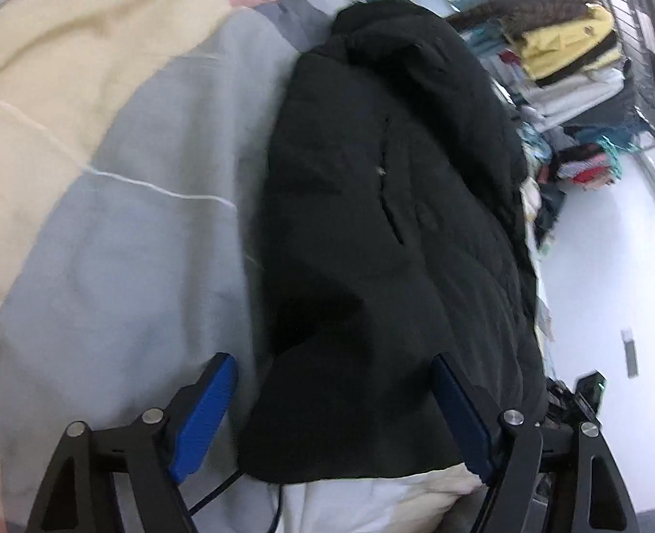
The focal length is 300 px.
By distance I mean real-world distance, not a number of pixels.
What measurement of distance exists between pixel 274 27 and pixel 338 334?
0.34m

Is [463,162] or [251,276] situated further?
[463,162]

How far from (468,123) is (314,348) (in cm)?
34.6

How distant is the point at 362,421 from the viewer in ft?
0.30

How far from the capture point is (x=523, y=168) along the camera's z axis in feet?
1.32

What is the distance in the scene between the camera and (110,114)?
0.12m

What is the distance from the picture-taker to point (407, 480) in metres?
0.16

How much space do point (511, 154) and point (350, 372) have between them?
444 mm

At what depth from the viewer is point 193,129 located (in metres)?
0.15

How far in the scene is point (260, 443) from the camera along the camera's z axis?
88 mm

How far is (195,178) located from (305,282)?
0.282ft

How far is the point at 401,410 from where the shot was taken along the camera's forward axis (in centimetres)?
10.0

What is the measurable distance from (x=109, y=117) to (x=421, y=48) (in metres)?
0.28

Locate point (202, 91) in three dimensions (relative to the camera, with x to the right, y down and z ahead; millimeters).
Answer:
(-88, -122, 167)

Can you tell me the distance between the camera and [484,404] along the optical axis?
7.2 centimetres

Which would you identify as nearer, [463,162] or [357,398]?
[357,398]

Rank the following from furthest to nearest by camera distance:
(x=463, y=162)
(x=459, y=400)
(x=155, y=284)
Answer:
(x=463, y=162), (x=155, y=284), (x=459, y=400)

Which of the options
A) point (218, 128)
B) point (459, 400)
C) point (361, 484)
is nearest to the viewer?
point (459, 400)

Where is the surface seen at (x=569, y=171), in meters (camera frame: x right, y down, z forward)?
(1.733, -0.701, 1.511)

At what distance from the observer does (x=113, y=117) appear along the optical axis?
12.2cm

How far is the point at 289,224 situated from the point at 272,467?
10.3cm

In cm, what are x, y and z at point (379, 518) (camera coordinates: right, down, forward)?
(3.6, 17.9, 15.1)

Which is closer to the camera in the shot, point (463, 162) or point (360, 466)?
point (360, 466)
